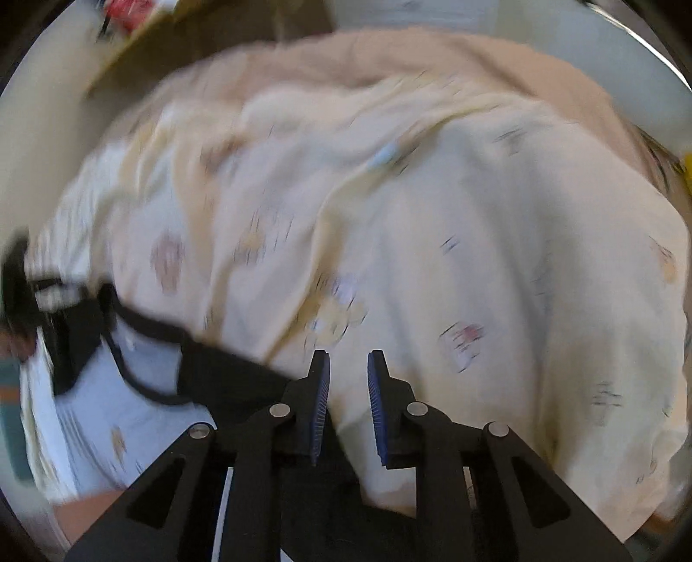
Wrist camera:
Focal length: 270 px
Estimate how far from the lens the surface at 384,266 is.
[1] 6.3 cm [2] 10.0 cm [3] 16.0 cm [4] 4.0 cm
[3]

What is the direct line distance between the surface at 288,192 and the surface at 384,266?
[1] 9.5 cm [2] 5.8 cm
[1]

So how far away from us is the surface at 289,265 in this picture?
[1] 17.3 cm [2] 10.1 cm
[1]

Which object lies further away from the lens, the surface at 402,201 or the surface at 135,185?
[1] the surface at 135,185 [2] the surface at 402,201
[1]

which one is more distant the surface at 288,192 or the surface at 443,368
[1] the surface at 288,192 [2] the surface at 443,368
[1]

Give me the range from the camera to the surface at 159,407.
[1] 17.2 cm [2] 35.6 cm
[1]

How far apart are the surface at 289,265 and the surface at 135,185 in real space, point to point?
[1] 7.6 cm [2] 27.9 cm [3] 11.7 cm [4] 18.1 cm
[2]

What's the length of the vector from the surface at 159,407 to the surface at 443,368?
[1] 22.5 cm [2] 12.5 cm [3] 7.0 cm [4] 3.9 cm
[1]

